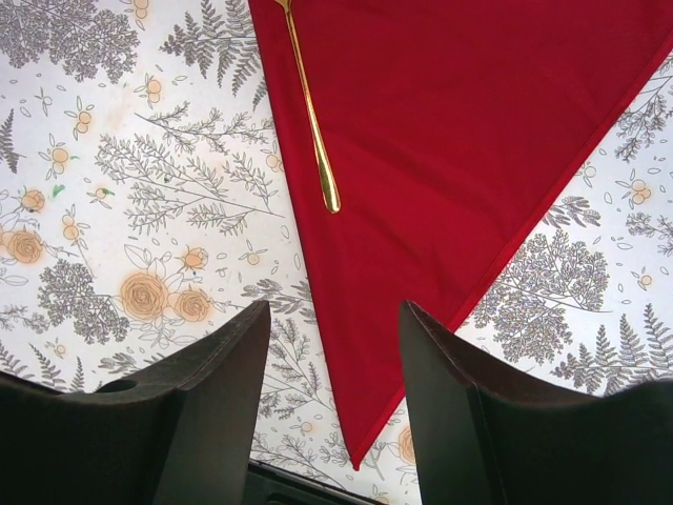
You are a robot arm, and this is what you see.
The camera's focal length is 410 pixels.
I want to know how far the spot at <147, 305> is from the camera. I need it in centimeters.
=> 33.8 cm
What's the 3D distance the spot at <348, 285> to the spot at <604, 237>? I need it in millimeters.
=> 196 mm
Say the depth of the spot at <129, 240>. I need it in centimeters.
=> 33.1 cm
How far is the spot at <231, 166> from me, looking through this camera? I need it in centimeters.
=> 31.6 cm
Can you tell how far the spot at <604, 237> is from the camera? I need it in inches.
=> 12.1 in
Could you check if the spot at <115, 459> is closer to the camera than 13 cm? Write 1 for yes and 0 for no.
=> 1
